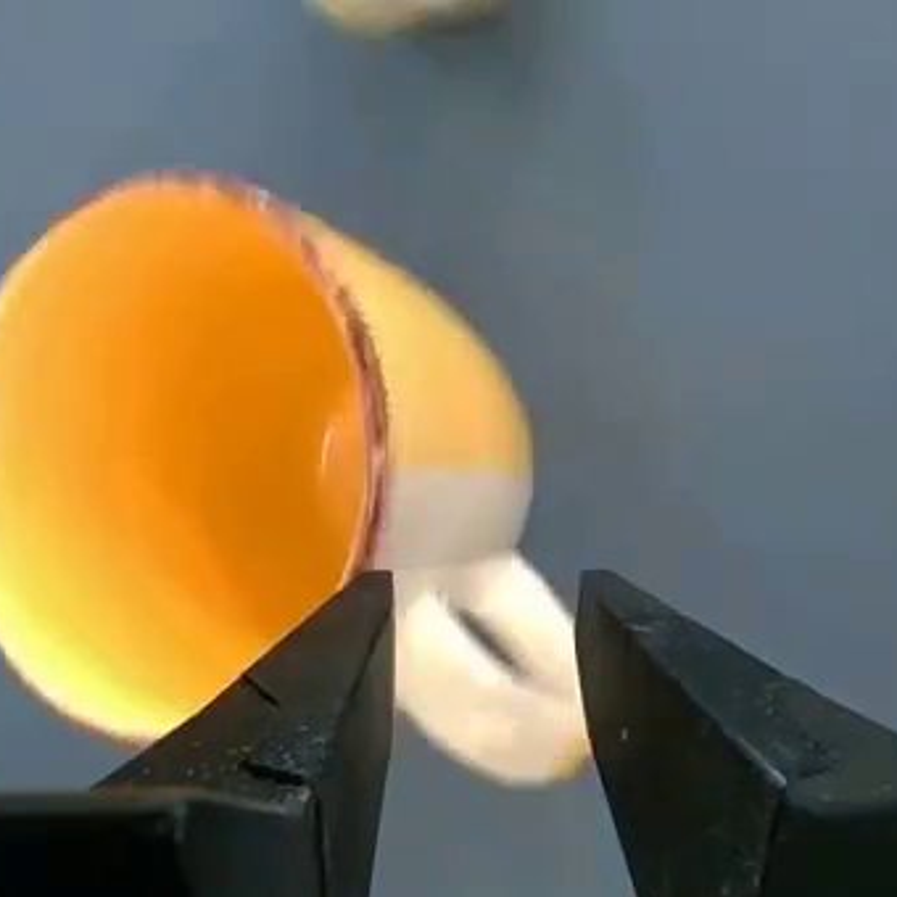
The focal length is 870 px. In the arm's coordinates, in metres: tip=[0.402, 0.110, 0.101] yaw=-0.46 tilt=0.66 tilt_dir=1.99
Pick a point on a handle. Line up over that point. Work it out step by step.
Handle: pixel (494, 711)
Spot straight below the gripper: (701, 572)
Error right in the image ~ -0.014 m
Error up in the image ~ -0.018 m
Image right, in the arm's axes = (cos(yaw), sin(yaw)) = (cos(-0.46), sin(-0.46)) = (0.896, -0.444)
Image up, in the arm's axes = (-sin(yaw), cos(yaw)) = (0.444, 0.896)
Move = error right * image right + error up * image up = -0.014 * (0.896, -0.444) + (-0.018) * (0.444, 0.896) = (-0.021, -0.010) m
New position = tip + move = (0.402, 0.110) + (-0.021, -0.010) = (0.381, 0.100) m
Length of the move = sqrt((-0.021)**2 + (-0.010)**2) = 0.023 m
Already lined up (within 0.02 m)? 0.023 >= 0.02, so no
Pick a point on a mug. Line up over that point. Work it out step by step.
Mug: pixel (244, 420)
Spot straight below the gripper: (701, 572)
Error right in the image ~ -0.081 m
Error up in the image ~ 0.033 m
Image right, in the arm's axes = (cos(yaw), sin(yaw)) = (cos(-0.46), sin(-0.46)) = (0.896, -0.444)
Image up, in the arm's axes = (-sin(yaw), cos(yaw)) = (0.444, 0.896)
Move = error right * image right + error up * image up = -0.081 * (0.896, -0.444) + 0.033 * (0.444, 0.896) = (-0.058, 0.066) m
New position = tip + move = (0.402, 0.110) + (-0.058, 0.066) = (0.344, 0.176) m
Length of the move = sqrt((-0.058)**2 + 0.066**2) = 0.088 m
Already lined up (within 0.02 m)? 0.088 >= 0.02, so no
